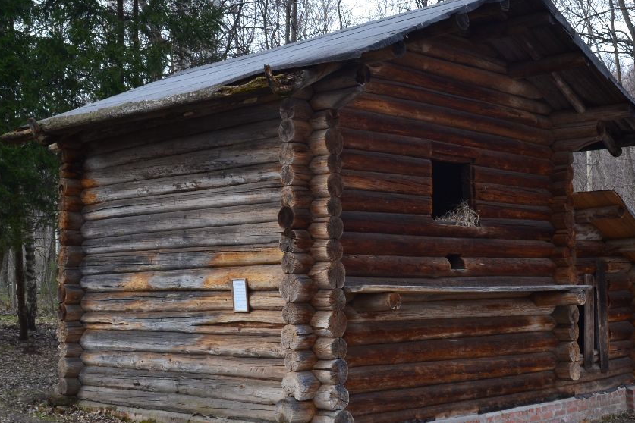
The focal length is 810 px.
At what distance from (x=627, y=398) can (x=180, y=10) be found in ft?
45.1

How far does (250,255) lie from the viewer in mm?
9479

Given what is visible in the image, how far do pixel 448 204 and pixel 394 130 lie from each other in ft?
7.60

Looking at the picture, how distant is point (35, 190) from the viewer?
1781 centimetres

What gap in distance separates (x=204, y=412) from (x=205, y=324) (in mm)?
1091

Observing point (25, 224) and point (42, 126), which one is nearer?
point (42, 126)

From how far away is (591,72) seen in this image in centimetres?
1143

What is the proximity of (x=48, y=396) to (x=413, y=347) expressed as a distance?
558cm

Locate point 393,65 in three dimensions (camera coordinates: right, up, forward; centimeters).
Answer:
(94, 180, 1006)

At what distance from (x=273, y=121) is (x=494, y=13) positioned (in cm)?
310

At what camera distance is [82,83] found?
18.2 m

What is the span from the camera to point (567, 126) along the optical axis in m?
12.2

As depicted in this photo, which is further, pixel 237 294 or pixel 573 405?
pixel 573 405

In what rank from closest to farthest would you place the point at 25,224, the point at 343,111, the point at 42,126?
1. the point at 343,111
2. the point at 42,126
3. the point at 25,224

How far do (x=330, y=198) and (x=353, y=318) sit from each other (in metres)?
1.39

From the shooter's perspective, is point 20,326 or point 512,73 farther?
point 20,326

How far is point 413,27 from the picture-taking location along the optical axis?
8789 mm

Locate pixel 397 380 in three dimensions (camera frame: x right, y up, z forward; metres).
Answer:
(0.95, -2.02, 9.63)

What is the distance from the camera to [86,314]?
11897 mm

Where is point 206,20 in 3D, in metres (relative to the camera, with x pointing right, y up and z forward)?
(-2.66, 4.60, 19.77)

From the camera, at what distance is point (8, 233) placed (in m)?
17.7

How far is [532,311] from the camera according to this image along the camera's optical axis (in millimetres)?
11541

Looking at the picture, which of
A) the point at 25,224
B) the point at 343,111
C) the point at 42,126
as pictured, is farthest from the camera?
the point at 25,224
